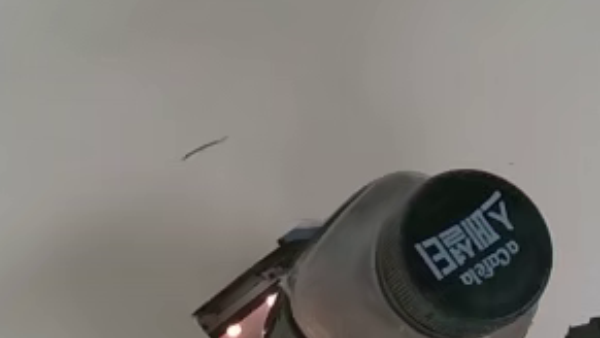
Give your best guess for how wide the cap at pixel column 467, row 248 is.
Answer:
approx. 0.04m
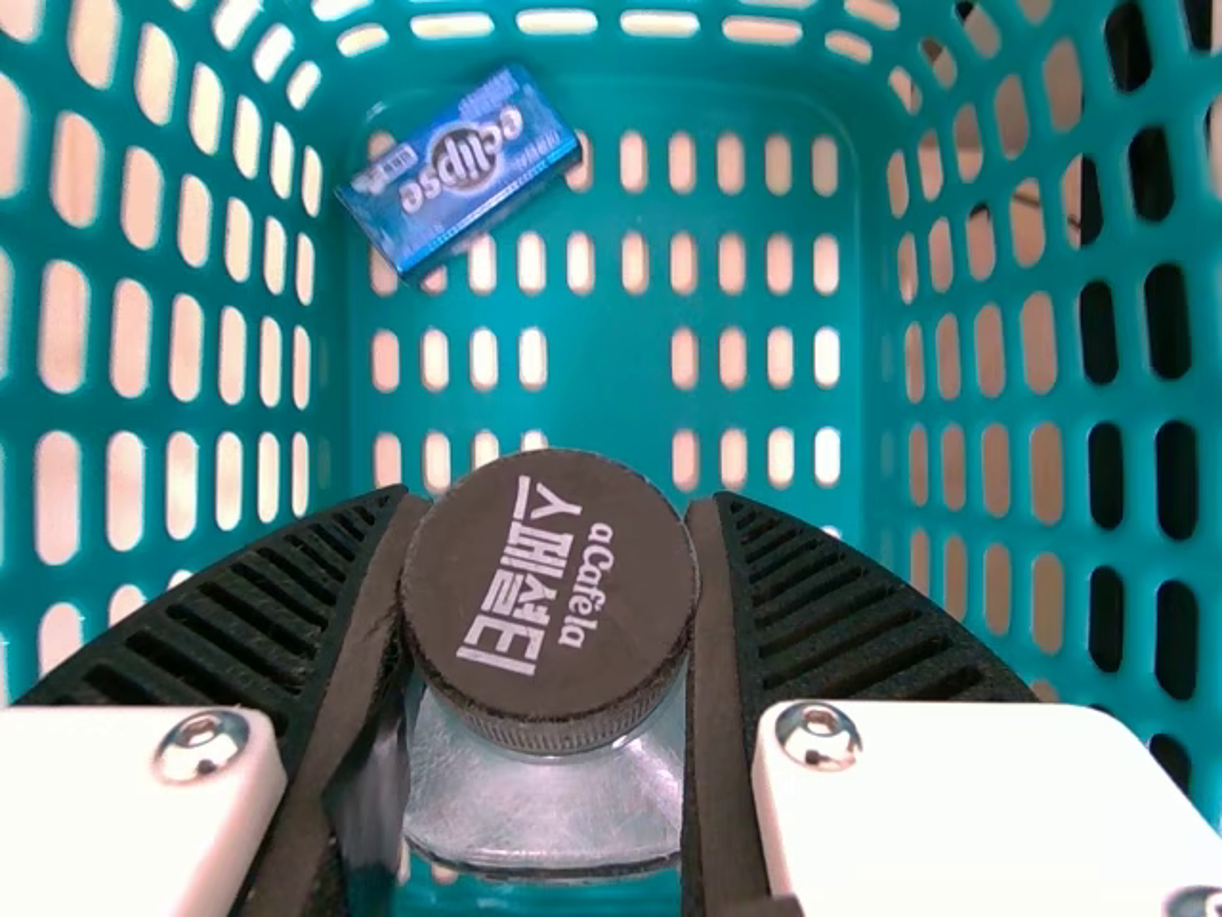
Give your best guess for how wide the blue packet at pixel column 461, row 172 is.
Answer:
approx. 0.04m
